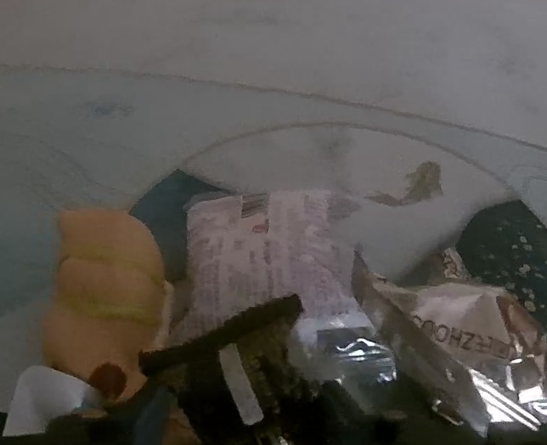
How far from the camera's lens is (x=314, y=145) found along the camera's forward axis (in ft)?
0.997

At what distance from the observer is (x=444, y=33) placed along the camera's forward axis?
0.407m

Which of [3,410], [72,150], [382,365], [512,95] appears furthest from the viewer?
[512,95]

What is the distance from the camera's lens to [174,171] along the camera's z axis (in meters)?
0.288

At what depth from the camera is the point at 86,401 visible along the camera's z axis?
0.164 meters

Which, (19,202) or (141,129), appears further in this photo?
(141,129)

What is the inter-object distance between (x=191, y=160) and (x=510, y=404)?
0.207 metres

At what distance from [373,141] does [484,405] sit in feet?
0.601

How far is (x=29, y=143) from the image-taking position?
0.304 meters

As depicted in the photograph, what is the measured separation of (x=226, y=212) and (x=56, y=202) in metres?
0.113

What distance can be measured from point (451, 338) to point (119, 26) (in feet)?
1.176

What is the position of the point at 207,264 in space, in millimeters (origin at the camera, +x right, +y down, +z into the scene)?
(-25, 16, 198)

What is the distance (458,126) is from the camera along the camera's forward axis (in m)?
0.324

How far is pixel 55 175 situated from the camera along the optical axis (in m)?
0.284

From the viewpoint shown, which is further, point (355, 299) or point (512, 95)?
point (512, 95)

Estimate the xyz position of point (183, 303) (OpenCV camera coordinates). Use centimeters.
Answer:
(-3.5, 3.1, 19.9)

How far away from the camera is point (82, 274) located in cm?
18.3
